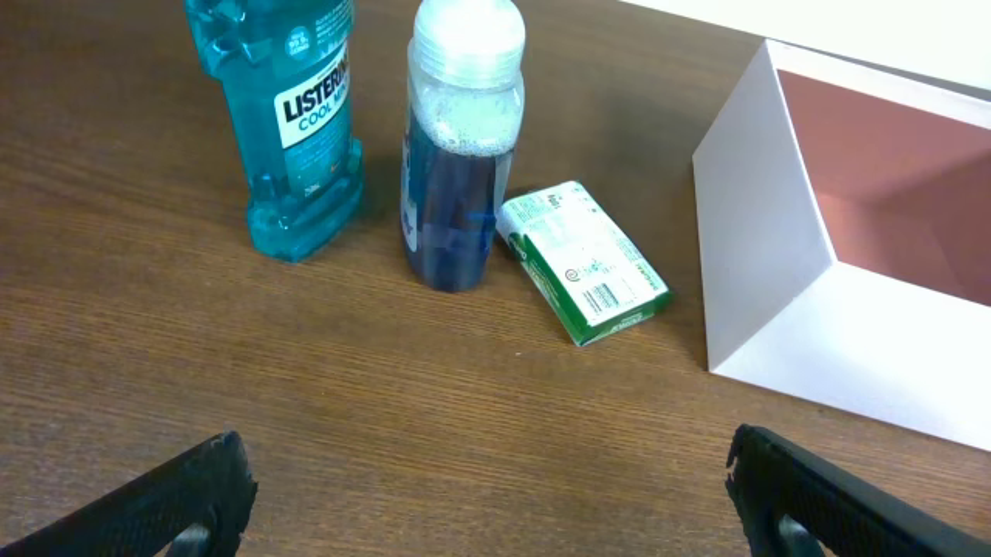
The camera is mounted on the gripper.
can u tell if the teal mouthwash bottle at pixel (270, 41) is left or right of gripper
left
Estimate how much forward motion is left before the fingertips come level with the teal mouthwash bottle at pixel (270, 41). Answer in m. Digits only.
0.117
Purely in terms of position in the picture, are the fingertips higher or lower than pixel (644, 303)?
lower
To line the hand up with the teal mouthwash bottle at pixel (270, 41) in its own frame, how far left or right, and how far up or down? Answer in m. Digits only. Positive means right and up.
-0.077, 0.071
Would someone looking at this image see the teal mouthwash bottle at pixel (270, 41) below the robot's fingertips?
no
